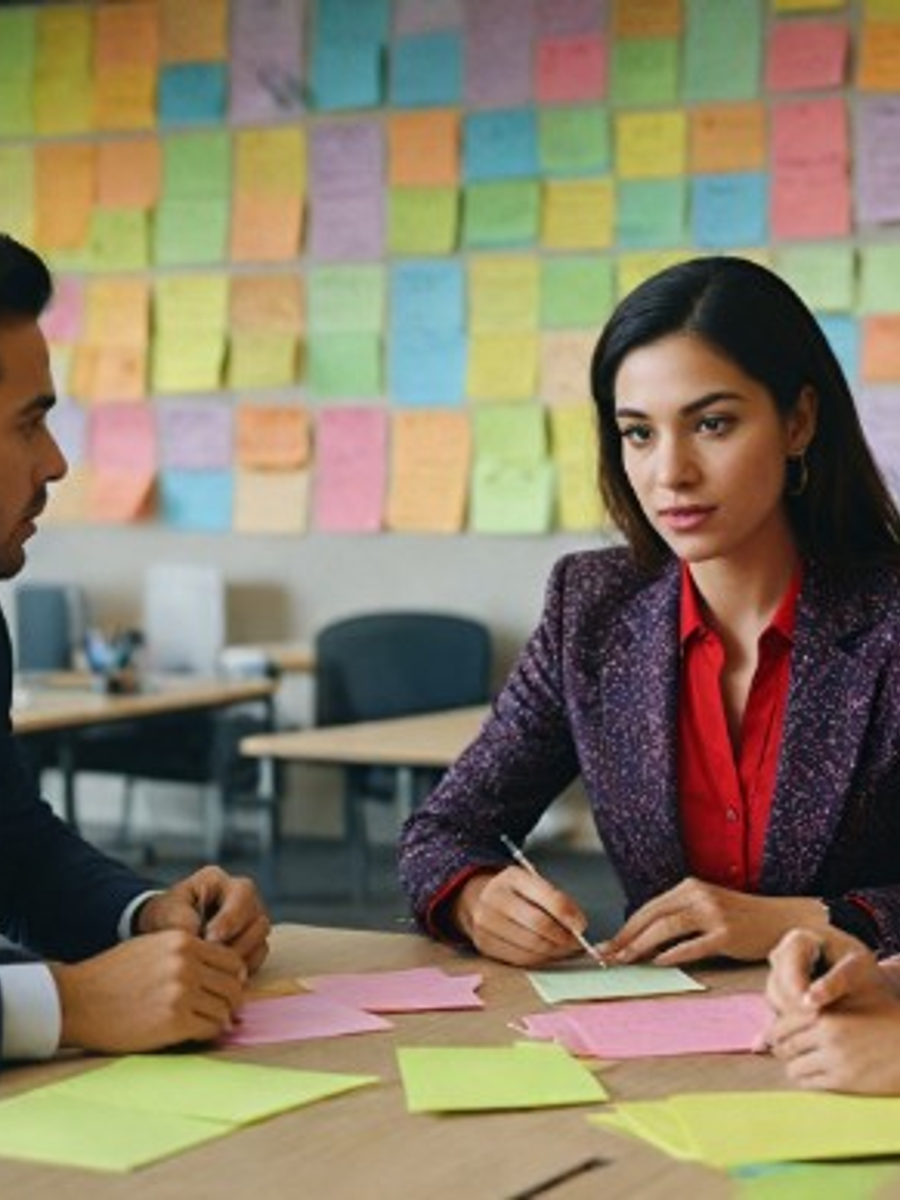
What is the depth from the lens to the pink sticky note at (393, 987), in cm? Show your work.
Edges: (305, 989), (481, 978)
Real size parallel to the image plane ≈ 15.1 cm
Apparent size = sqrt((481 - 305)^2 + (989 - 978)^2) = 176 px
Focal length ≈ 2100 px
Distance from the camera = focal length * real size / apparent size = 2100 * 15.1 / 176 = 180.2 cm
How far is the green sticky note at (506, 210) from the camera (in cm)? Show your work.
Edges: (461, 216), (540, 216)
Real size parallel to the image plane ≈ 23.0 cm
Apparent size = 540 - 461 = 79 px
Distance from the camera = focal length * real size / apparent size = 2100 * 23.0 / 79 = 611.4 cm
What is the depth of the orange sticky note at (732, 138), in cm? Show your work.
Edges: (688, 138), (766, 138)
Real size parallel to the image plane ≈ 21.4 cm
Apparent size = 766 - 688 = 78 px
Distance from the camera = focal length * real size / apparent size = 2100 * 21.4 / 78 = 576.2 cm
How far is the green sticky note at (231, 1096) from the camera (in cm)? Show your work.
Edges: (47, 1090), (375, 1080)
Real size parallel to the image plane ≈ 23.2 cm
Apparent size = sqrt((375 - 47)^2 + (1090 - 1080)^2) = 328 px
Distance from the camera = focal length * real size / apparent size = 2100 * 23.2 / 328 = 148.5 cm
